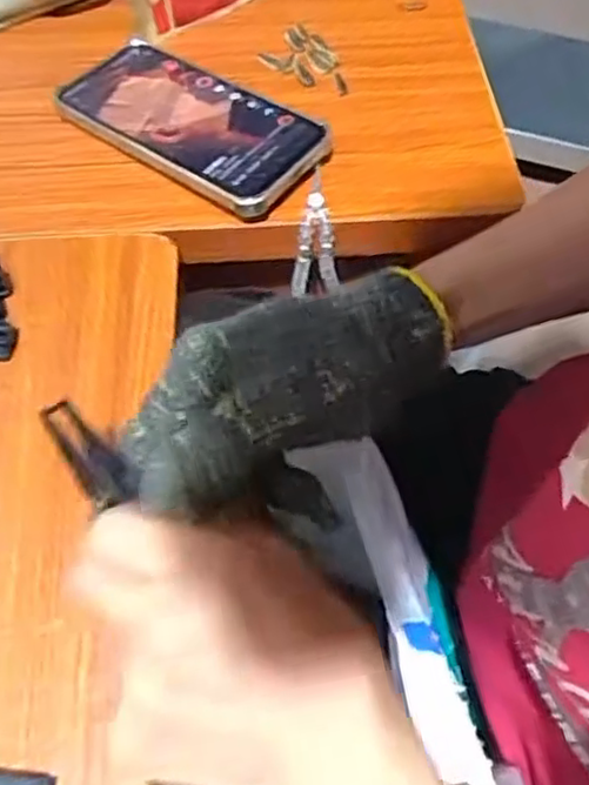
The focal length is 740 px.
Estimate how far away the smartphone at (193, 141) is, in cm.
45.8
